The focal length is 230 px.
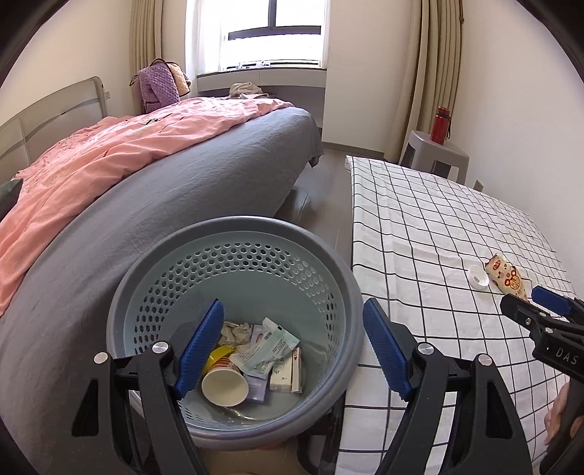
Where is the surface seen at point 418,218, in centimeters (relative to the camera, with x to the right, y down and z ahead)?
(22.3, -5.5, 35.1)

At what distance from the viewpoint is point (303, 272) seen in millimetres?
290

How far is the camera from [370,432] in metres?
0.123

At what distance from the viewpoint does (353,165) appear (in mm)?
449

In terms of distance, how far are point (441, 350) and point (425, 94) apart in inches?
70.85

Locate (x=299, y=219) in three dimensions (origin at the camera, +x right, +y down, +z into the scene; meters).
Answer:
(0.035, -0.155, 1.137)

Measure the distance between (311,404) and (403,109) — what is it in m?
1.881

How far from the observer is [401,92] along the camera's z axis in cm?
127.7

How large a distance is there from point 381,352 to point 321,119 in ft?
7.921

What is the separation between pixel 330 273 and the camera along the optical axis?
0.238 m

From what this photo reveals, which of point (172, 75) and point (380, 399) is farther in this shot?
point (172, 75)

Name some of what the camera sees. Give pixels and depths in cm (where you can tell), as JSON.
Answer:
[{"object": "grey bed", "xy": [204, 175], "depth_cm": 39.4}, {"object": "pink duvet", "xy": [109, 154]}, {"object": "sunlit window", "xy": [272, 33]}, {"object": "perforated wastebasket", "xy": [233, 234], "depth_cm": 29.5}]

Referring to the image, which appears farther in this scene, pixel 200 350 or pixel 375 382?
pixel 375 382

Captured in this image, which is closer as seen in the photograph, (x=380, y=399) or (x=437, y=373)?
(x=437, y=373)

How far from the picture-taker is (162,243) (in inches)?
9.81

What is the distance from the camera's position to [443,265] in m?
0.268

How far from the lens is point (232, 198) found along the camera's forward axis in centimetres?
45.6

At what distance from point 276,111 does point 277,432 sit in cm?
100.5
